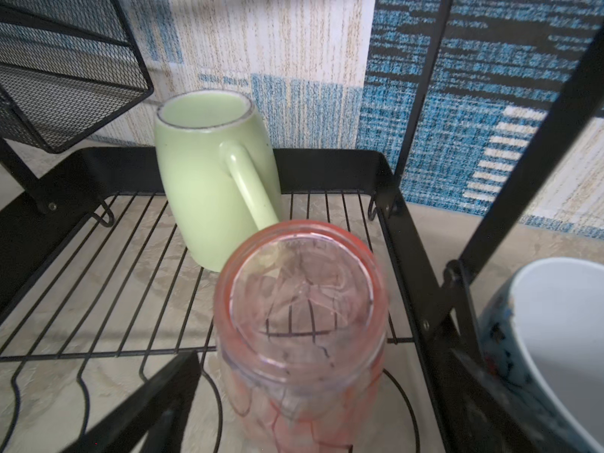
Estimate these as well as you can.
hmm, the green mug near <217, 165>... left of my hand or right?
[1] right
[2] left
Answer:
2
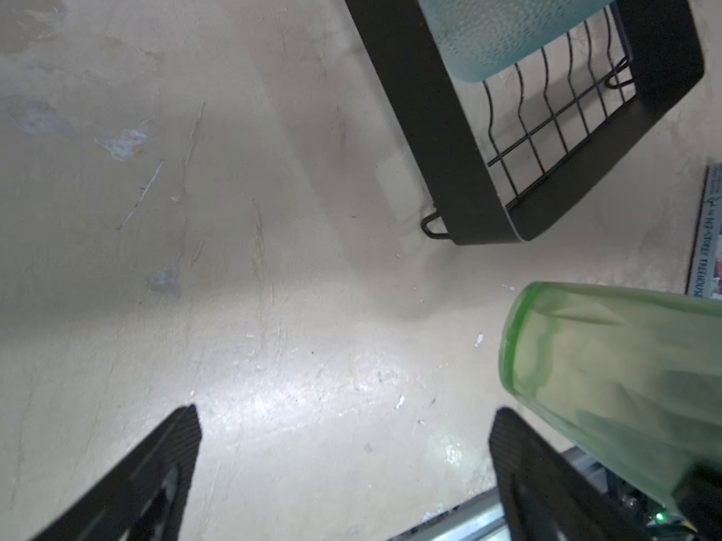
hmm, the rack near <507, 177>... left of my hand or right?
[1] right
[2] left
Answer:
1
